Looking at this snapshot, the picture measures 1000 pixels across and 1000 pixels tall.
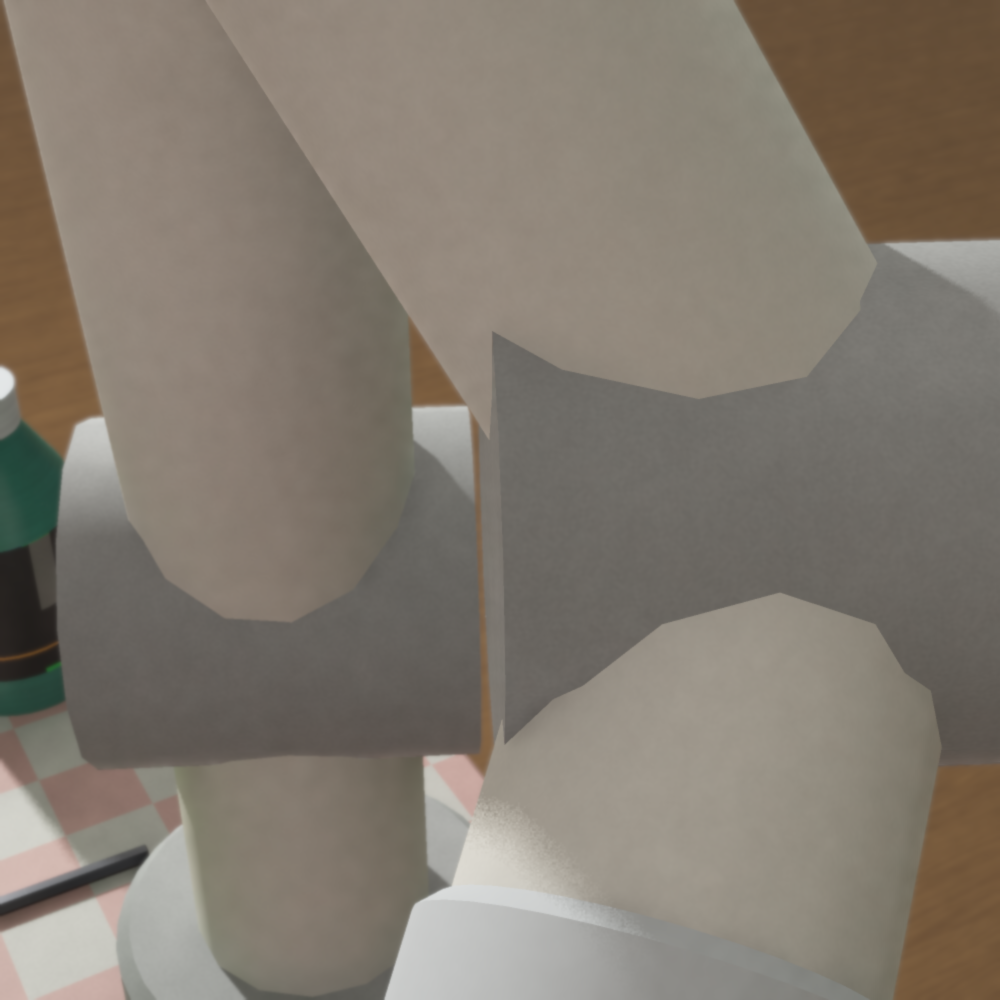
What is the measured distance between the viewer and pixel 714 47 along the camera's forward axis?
0.696ft

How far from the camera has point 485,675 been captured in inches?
74.74

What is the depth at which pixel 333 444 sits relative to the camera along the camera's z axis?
30.9cm

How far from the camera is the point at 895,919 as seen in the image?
217mm

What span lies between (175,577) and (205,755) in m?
0.047

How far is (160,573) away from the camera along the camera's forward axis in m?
0.341

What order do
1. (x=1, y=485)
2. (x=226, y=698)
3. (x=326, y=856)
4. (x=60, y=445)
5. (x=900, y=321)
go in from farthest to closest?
(x=60, y=445), (x=1, y=485), (x=326, y=856), (x=226, y=698), (x=900, y=321)

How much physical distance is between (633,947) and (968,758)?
0.243 feet

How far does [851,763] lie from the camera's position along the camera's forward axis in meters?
0.211

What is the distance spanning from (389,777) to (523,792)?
0.177m

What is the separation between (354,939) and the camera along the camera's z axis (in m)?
0.408

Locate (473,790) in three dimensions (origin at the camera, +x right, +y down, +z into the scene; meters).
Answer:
(-0.008, 0.092, 0.525)

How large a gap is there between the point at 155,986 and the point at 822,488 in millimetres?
271

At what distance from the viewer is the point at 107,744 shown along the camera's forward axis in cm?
35.6

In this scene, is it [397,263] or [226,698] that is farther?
[226,698]

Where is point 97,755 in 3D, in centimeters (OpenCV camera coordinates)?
(-8.7, 5.5, 35.9)

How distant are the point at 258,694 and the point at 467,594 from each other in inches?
1.91

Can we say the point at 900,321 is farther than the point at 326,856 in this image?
No

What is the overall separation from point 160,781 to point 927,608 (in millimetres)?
360

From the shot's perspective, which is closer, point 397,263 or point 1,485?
point 397,263

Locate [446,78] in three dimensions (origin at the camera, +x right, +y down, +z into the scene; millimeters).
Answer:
(-7, -52, 204)

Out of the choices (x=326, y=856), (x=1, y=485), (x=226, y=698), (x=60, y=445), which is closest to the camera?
(x=226, y=698)

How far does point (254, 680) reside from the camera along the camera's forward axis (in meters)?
0.346
